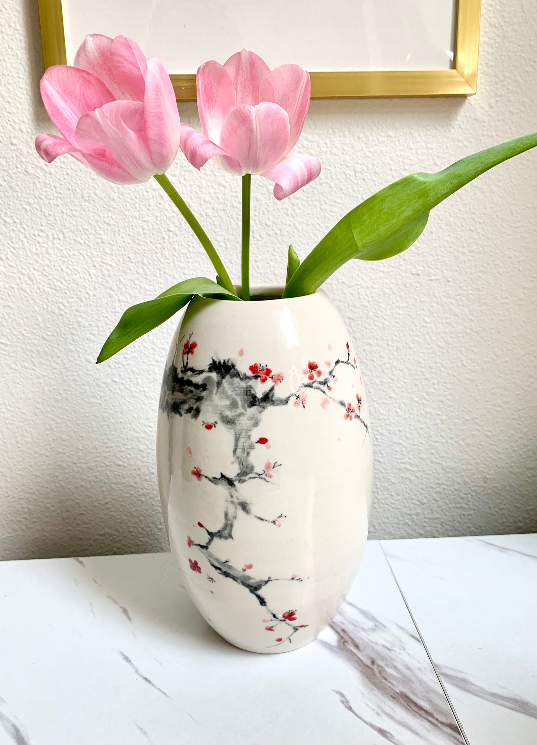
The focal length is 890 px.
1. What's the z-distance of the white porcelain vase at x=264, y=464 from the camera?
Around 53.8 cm
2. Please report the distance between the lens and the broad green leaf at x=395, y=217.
Around 53.5 cm
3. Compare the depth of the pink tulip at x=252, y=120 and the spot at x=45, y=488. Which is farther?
The spot at x=45, y=488
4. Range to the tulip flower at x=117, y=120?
Around 48.6 cm
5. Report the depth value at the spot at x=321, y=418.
Around 54.4 cm
